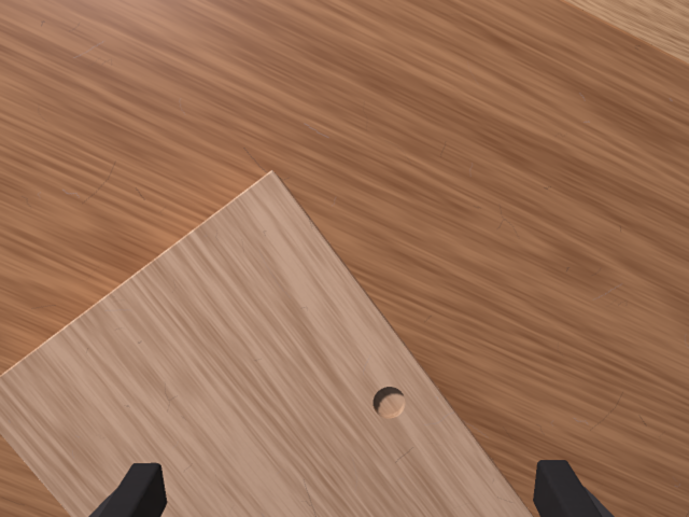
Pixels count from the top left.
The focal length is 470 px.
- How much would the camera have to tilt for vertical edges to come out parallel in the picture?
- About 85 degrees.
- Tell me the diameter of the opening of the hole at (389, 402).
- About 1.0 cm.
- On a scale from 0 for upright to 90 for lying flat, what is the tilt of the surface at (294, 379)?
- About 90 degrees.
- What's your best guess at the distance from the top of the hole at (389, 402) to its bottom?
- About 0.3 cm.
